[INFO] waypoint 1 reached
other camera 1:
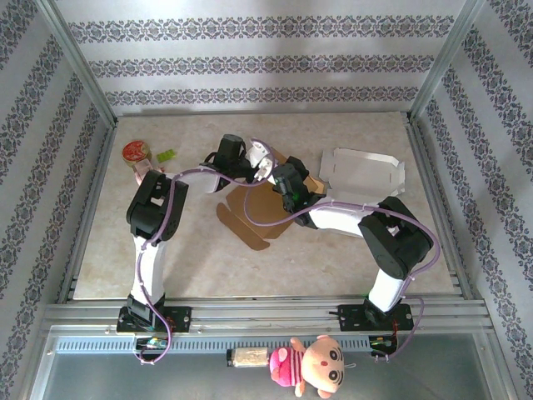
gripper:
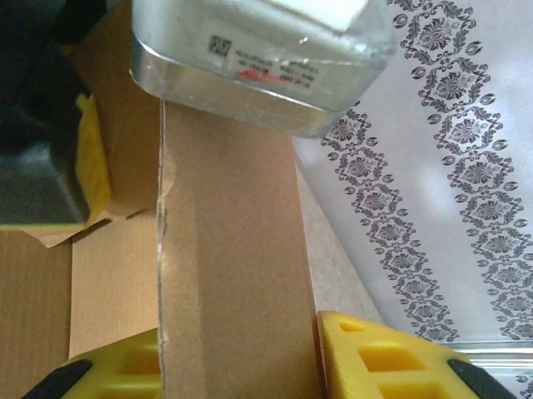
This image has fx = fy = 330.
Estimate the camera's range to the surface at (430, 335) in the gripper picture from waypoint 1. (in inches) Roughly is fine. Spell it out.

Twenty-three inches

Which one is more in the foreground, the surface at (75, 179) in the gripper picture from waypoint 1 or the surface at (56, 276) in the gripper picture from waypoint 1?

The surface at (75, 179) in the gripper picture from waypoint 1

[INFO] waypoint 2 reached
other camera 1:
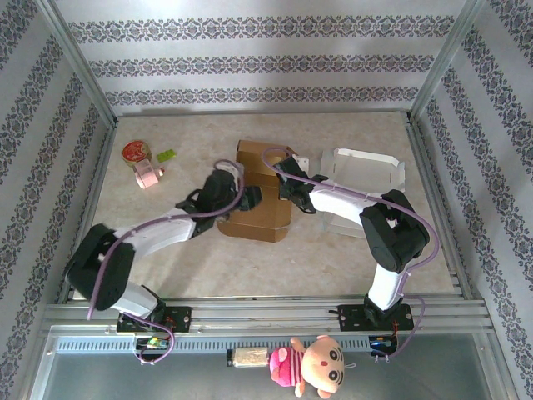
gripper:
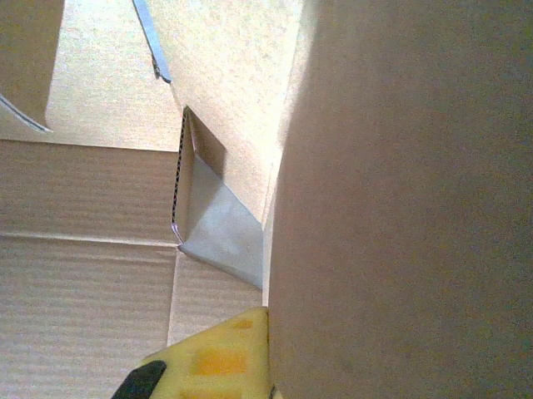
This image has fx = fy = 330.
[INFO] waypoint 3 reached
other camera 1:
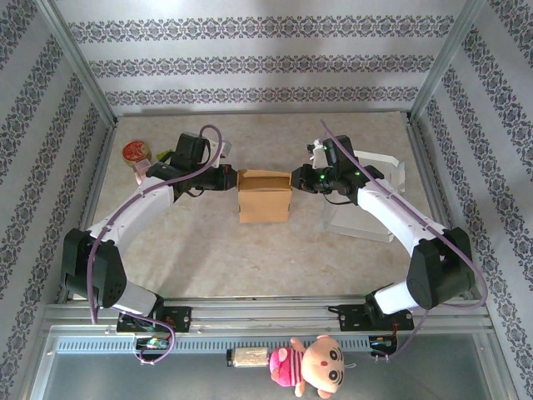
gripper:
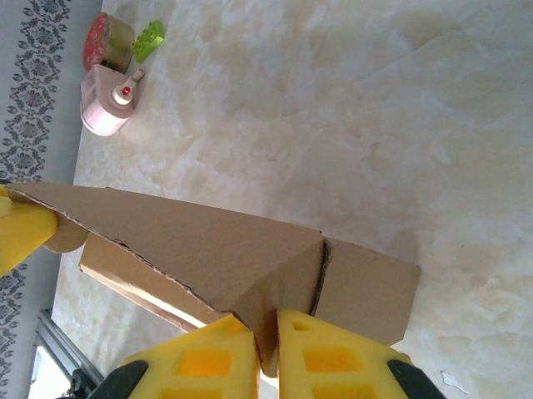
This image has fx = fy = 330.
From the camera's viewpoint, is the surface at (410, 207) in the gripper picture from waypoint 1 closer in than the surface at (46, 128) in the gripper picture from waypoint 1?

No

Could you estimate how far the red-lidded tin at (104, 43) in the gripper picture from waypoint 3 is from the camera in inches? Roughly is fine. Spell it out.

Twenty inches

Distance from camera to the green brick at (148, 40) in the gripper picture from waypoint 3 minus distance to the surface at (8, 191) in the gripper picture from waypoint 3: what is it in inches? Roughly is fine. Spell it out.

Eleven inches

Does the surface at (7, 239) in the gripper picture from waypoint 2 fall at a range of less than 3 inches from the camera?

No

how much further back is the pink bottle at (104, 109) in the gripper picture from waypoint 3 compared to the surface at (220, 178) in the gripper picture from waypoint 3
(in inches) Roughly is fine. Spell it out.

Four inches

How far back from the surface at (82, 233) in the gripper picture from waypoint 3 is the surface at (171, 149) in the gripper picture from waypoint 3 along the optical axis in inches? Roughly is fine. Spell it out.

Nine inches

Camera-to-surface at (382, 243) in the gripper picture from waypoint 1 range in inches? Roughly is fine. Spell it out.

Twenty inches

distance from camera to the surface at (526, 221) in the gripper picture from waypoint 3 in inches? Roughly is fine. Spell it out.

Eight inches

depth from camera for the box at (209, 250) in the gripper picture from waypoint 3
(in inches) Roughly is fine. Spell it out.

Four inches

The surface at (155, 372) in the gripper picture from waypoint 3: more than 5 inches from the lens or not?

No

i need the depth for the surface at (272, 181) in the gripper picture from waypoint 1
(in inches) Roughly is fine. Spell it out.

Three inches

